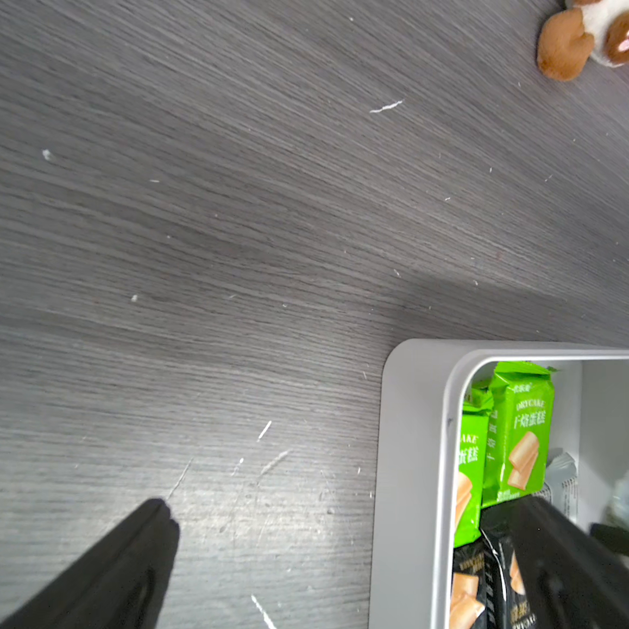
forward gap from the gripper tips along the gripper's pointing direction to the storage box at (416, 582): 3.7 cm
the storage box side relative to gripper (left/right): Right
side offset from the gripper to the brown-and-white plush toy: Right by 18.9 cm
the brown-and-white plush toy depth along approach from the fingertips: 24.2 cm
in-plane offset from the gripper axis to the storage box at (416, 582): Right by 3.9 cm, down by 9.3 cm
